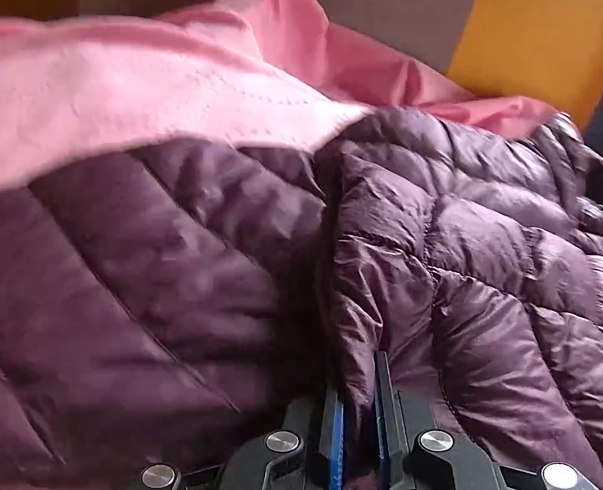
Please tell me whether the point at <225, 77> or the point at <170, 390> is farther from the camera. -> the point at <225, 77>
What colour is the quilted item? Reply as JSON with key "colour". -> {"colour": "purple"}
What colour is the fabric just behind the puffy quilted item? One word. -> Pink
Distance of the point at <50, 75> from camera < 10 cm? Yes or no? -> no
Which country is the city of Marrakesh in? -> Marrakesh is in Morocco.
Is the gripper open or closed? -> The gripper is nearly closed, with a narrow gap between its jaws.
Tell me if the purple puffer jacket at <519, 300> is nearer to the camera than 40 cm. Yes or no? -> yes
